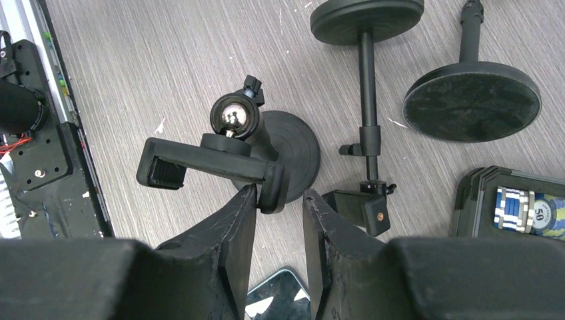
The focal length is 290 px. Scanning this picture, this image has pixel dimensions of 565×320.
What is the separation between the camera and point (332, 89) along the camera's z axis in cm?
35.3

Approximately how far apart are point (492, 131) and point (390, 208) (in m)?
0.130

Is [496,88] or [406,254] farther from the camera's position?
[496,88]

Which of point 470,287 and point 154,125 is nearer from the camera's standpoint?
point 470,287

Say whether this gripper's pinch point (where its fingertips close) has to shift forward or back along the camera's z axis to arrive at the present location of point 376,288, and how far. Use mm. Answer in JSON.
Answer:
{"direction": "back", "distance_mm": 109}

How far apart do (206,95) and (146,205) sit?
6.22 inches

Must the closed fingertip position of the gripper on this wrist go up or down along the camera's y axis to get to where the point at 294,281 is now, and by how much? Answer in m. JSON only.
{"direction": "down", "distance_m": 0.119}

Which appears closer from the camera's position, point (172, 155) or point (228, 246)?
point (228, 246)

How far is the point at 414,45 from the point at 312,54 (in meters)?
0.124

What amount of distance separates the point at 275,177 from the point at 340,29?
21.4 centimetres

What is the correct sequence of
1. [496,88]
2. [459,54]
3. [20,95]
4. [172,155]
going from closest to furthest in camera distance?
[172,155] < [496,88] < [459,54] < [20,95]

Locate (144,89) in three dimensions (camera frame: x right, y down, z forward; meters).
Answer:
(-0.184, -0.094, 0.377)

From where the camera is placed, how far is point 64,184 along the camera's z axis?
0.372 meters

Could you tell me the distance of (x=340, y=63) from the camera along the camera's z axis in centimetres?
35.5

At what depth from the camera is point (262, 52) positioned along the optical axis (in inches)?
14.41

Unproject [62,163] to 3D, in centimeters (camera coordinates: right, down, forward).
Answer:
(-28.5, 0.3, 36.7)

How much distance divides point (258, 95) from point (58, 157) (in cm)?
34.4

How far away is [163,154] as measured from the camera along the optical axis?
0.465ft

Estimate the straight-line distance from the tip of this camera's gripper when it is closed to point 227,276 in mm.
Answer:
80

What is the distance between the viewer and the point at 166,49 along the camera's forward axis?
0.379 meters

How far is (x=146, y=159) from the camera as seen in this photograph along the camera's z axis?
5.60 inches

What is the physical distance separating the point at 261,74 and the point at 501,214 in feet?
0.971

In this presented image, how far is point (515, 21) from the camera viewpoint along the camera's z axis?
1.116 ft

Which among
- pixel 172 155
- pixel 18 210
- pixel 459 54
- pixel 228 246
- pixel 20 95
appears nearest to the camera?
pixel 228 246

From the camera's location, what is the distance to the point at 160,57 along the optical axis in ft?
1.243

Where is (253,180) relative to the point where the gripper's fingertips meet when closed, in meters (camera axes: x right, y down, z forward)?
(-0.011, -0.008, -0.012)

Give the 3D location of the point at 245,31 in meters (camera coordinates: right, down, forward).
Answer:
(-0.050, -0.168, 0.371)
